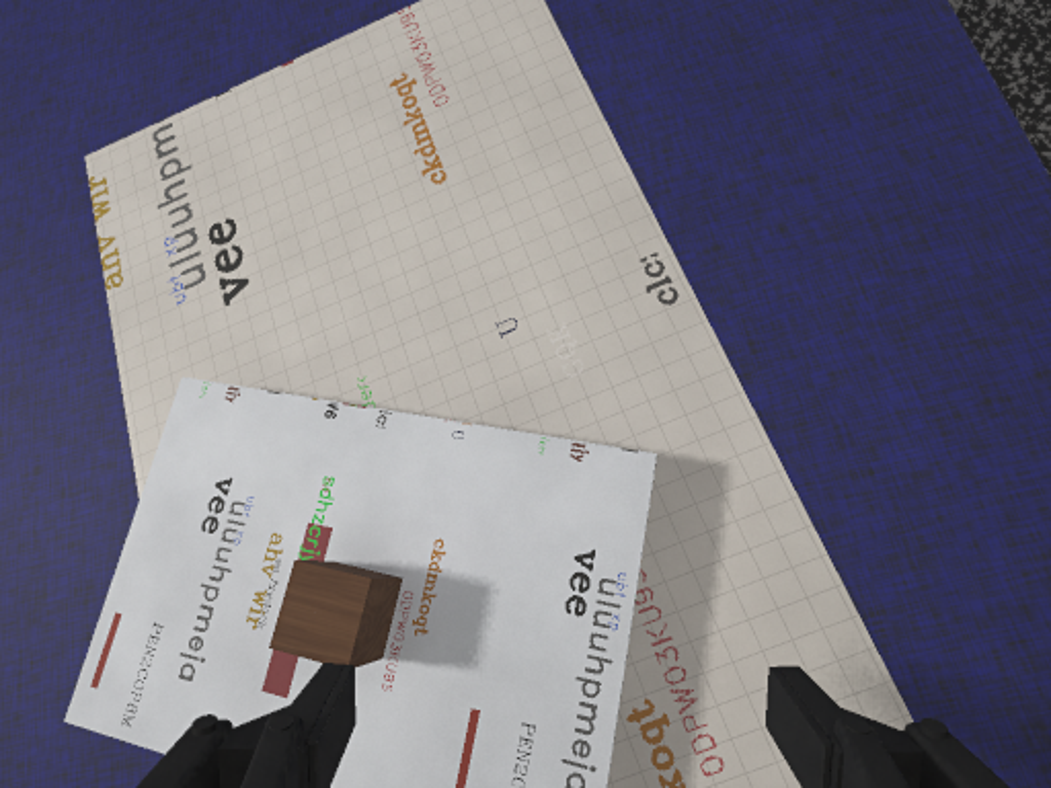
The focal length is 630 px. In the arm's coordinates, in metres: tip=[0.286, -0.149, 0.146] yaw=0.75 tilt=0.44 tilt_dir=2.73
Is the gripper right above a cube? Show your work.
Cube: pixel (335, 612)
Spot straight below the gripper: (589, 653)
Gap right in the picture ≈ -0.086 m
Gap up in the picture ≈ 0.015 m
Picture right, in the arm's axes = (cos(yaw), sin(yaw)) = (cos(0.75), sin(0.75)) = (0.732, 0.682)
Picture up, in the arm's axes = (-sin(yaw), cos(yaw)) = (-0.682, 0.732)
Move = gap right · picture right + gap up · picture up = -0.086 · (0.732, 0.682) + 0.015 · (-0.682, 0.732) = (-0.073, -0.048) m
Goal = tip + move = (0.286, -0.149) + (-0.073, -0.048) = (0.213, -0.197) m
Length of the move = √((-0.073)² + (-0.048)²) = 0.087 m
Lined up (within 0.02 m)? 0.087 ≥ 0.02, so no
